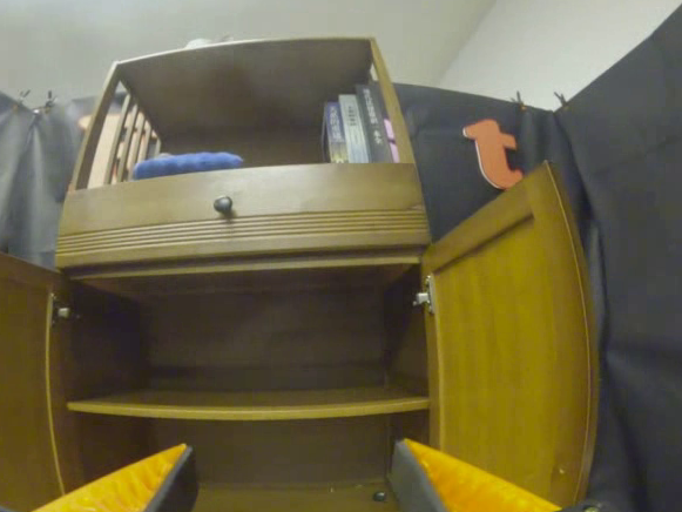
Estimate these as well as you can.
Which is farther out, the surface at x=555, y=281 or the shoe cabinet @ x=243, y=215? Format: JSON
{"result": "shoe cabinet @ x=243, y=215"}

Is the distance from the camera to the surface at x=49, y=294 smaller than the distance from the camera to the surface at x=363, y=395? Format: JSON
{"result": true}

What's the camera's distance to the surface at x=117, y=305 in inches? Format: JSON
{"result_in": 25.0}

